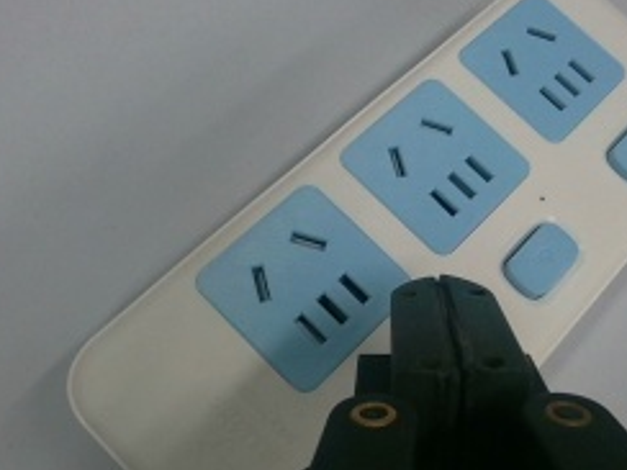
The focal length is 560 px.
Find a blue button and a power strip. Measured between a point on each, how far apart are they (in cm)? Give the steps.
Blue button: at (543, 258), depth: about 12.7 cm
Power strip: at (499, 178), depth: about 13.2 cm
Offset across the image: about 2.1 cm
Depth offset = 13.2 - 12.7 = 0.5 cm
Straight-line distance = sqrt(offset across the image^2 + depth offset^2) = sqrt(2.1^2 + 0.5^2) = 2.2 cm
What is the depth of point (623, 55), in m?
0.15
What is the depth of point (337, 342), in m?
0.12
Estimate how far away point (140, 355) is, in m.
0.11
